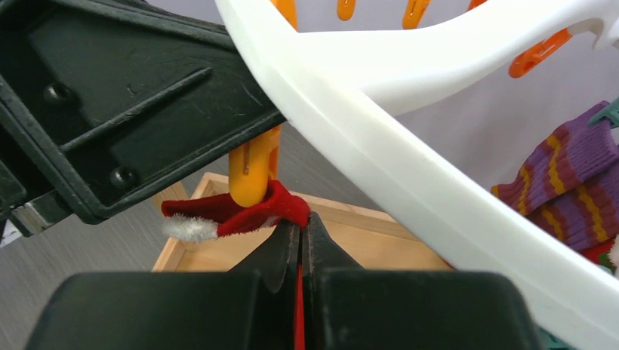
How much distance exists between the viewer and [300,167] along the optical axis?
0.69 metres

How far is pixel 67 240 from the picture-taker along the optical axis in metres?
0.57

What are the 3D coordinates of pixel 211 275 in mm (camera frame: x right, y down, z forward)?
(-10, 10, 34)

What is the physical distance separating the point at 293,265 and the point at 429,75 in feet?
0.21

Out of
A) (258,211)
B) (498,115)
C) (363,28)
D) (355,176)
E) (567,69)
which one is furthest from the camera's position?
(363,28)

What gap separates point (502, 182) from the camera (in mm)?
553

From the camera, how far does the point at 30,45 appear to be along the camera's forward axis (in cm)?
9.2

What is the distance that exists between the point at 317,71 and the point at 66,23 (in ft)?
0.26

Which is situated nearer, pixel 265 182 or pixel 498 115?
pixel 265 182

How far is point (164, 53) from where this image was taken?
94 mm

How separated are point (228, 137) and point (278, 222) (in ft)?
0.14

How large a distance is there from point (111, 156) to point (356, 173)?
0.08m

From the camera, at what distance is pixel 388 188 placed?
6.1 centimetres

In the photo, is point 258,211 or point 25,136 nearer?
point 25,136

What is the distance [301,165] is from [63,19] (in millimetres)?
603

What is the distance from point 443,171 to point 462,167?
23.23 inches

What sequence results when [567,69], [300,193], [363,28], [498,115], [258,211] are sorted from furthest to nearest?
[300,193], [363,28], [498,115], [567,69], [258,211]

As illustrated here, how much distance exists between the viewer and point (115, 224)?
59.5 cm

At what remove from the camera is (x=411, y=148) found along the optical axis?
0.188 ft

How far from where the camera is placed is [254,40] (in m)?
0.07

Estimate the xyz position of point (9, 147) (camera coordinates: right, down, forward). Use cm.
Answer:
(-8.7, -0.8, 9.2)

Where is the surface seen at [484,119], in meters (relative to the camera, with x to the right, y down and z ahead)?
(0.274, -0.087, 0.512)

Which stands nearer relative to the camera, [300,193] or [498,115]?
[498,115]
